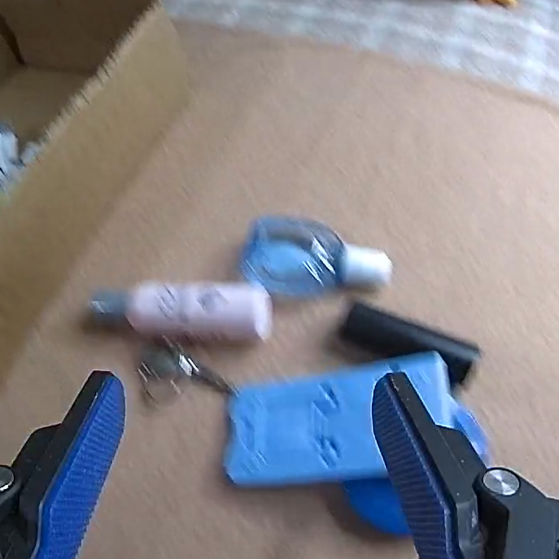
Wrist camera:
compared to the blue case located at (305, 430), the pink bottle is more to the left in this shot.
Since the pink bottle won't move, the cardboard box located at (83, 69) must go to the right in the image to meet it.
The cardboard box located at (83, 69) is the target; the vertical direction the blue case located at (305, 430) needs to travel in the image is up.
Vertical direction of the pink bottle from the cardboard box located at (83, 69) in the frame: down
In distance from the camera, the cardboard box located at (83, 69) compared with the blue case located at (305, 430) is farther.
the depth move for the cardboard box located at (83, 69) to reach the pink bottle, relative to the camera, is closer
